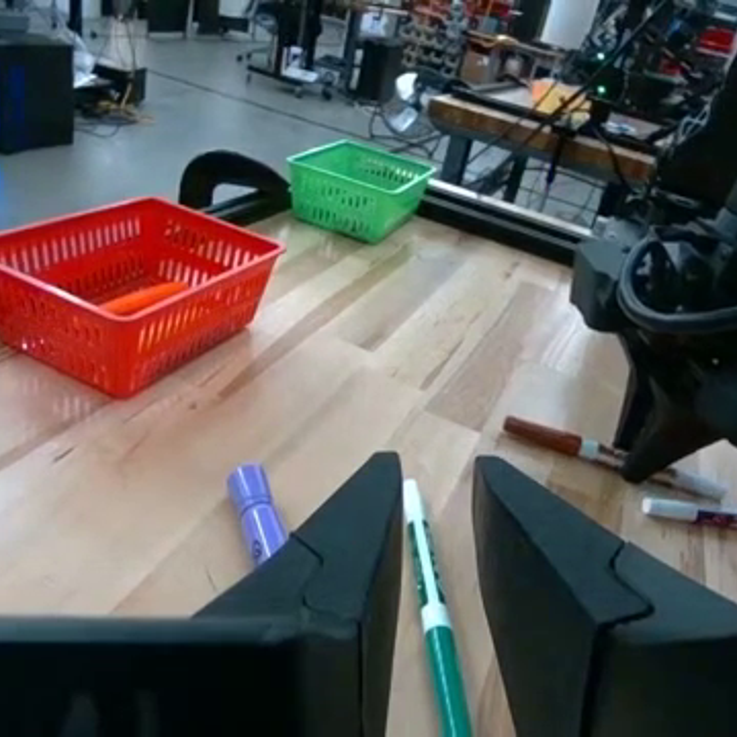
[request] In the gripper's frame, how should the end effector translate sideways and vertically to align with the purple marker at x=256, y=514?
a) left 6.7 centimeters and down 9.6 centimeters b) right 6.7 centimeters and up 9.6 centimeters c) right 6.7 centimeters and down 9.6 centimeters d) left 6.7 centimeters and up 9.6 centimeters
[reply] a
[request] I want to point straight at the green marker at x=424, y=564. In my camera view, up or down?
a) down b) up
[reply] a
